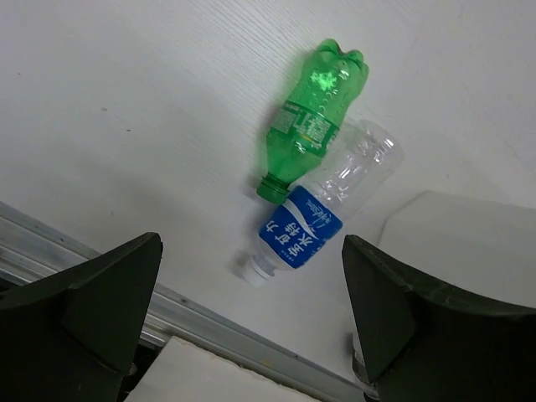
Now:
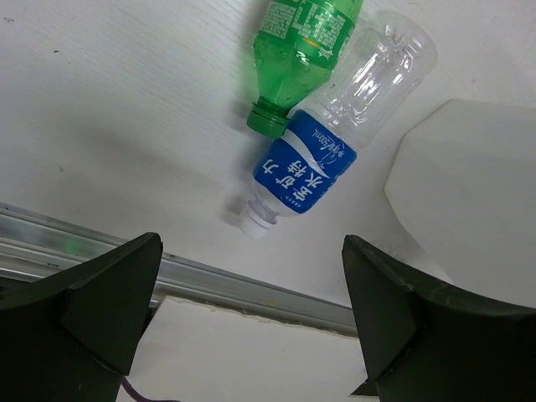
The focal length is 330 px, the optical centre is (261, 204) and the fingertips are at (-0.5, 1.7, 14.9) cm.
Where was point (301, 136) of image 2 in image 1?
[297, 203]
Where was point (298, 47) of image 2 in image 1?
[296, 140]
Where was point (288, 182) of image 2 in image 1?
[284, 239]
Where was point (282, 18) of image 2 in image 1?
[286, 120]
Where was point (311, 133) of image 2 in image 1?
[304, 202]
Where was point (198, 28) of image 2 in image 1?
[229, 122]
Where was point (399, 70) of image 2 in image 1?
[373, 162]
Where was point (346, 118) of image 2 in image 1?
[333, 193]
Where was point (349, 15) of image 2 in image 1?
[334, 121]
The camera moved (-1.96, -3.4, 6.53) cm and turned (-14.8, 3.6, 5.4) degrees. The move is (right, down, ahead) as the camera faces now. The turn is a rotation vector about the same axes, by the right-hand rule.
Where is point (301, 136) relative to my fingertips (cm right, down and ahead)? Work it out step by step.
In image 1: (297, 203)
Lens distortion: small
Without the rotation = (297, 203) rotated by (14.8, -3.6, -5.4) degrees = (273, 113)
Disparity in x = 273 − 301 = -28 px
Pixels from centre = 273 − 261 = 12 px
Depth = (focal length × move right − pixels from centre × move ahead) ÷ disparity = (330 × (-1.96) − 12 × 6.53) ÷ (-28) = (-646.8 − 78.36) ÷ (-28) = -725.16 ÷ (-28) = 25.9 cm
Right of the camera = (x − centre x) × depth ÷ focal length = (301 − 261) × 25.9 ÷ 330 = 3.1 cm
Down from the camera = (y − centre y) × depth ÷ focal length = (136 − 204) × 25.9 ÷ 330 = -5.3 cm
From the fingertips = (right, down, depth) − fingertips = (3.1, -5.3, 25.9) − (-0.5, 1.7, 14.9) = (3.6, -7.0, 11.0) cm
Between the fingers? no
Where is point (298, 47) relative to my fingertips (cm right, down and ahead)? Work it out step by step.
In image 1: (296, 140)
Lens distortion: small
Without the rotation = (296, 140) rotated by (14.8, -3.6, -5.4) degrees = (266, 43)
Disparity in x = 266 − 298 = -32 px
Pixels from centre = 266 − 261 = 5 px
Depth = (focal length × move right − pixels from centre × move ahead) ÷ disparity = (330 × (-1.96) − 5 × 6.53) ÷ (-32) = (-646.8 − 32.65) ÷ (-32) = -679.45 ÷ (-32) = 21.2 cm
Right of the camera = (x − centre x) × depth ÷ focal length = (298 − 261) × 21.2 ÷ 330 = 2.4 cm
Down from the camera = (y − centre y) × depth ÷ focal length = (47 − 204) × 21.2 ÷ 330 = -10.1 cm
From the fingertips = (right, down, depth) − fingertips = (2.4, -10.1, 21.2) − (-0.5, 1.7, 14.9) = (2.9, -11.8, 6.3) cm
Between the fingers? no
